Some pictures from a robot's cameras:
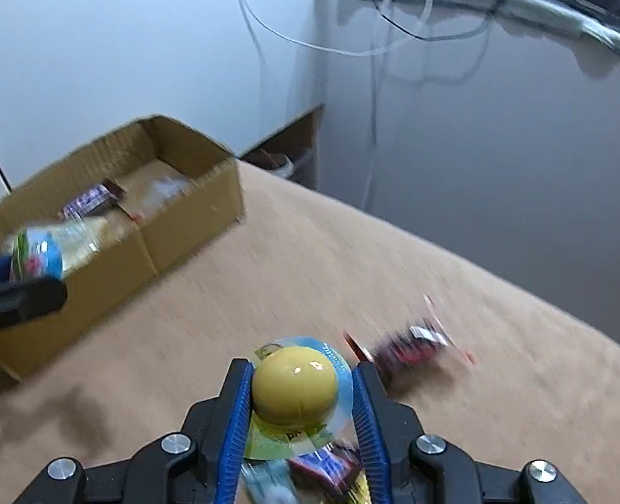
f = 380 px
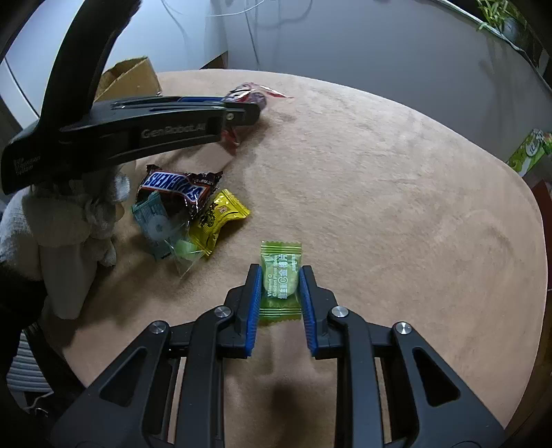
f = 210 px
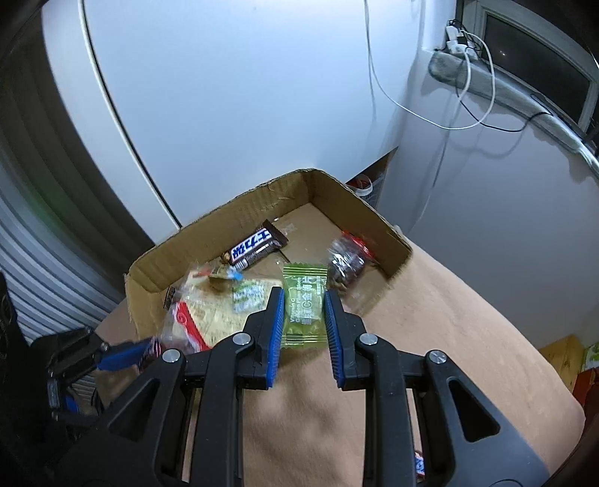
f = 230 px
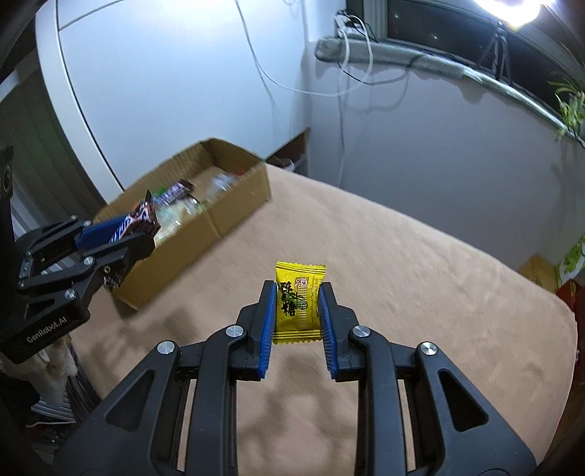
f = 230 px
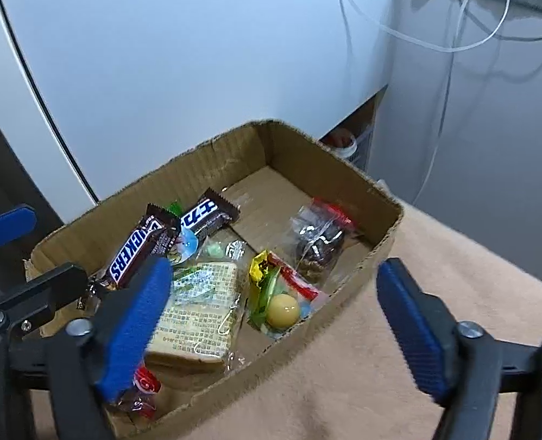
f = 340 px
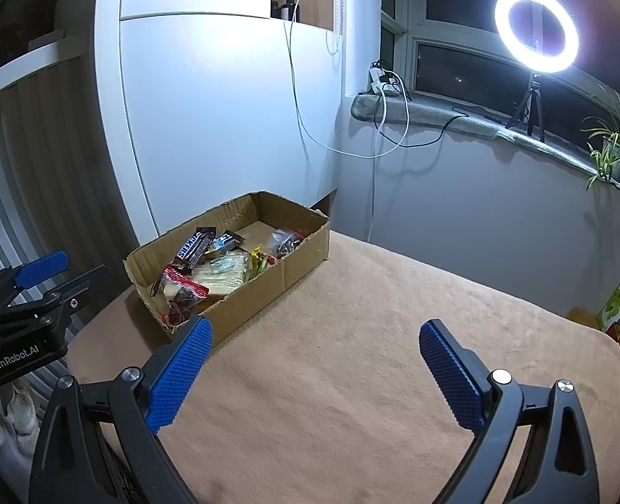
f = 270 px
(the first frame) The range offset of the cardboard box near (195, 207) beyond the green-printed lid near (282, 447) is 17.5 cm.
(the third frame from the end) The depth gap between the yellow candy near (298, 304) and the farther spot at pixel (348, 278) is 12.3 cm.
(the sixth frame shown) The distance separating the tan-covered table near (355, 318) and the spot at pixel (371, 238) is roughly 64.4 cm.
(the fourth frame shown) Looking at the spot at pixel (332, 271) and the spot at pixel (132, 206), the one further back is the spot at pixel (132, 206).
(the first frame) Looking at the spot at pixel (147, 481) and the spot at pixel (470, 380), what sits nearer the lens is the spot at pixel (147, 481).
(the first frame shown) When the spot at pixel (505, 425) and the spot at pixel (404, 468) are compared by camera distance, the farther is the spot at pixel (505, 425).
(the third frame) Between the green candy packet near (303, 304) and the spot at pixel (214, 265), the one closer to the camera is the green candy packet near (303, 304).
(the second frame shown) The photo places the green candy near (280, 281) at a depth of 11.7 cm.
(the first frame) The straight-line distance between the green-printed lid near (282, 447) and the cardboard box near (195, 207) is 21.6 cm.
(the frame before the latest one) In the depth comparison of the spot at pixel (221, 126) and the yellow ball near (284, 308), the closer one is the yellow ball near (284, 308).
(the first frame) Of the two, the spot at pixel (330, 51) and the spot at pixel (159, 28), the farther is the spot at pixel (330, 51).
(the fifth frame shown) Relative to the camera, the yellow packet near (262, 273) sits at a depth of 24.2 cm.
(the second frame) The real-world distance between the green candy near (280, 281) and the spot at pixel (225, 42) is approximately 81.8 cm.
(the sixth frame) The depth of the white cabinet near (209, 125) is 39.0 cm.
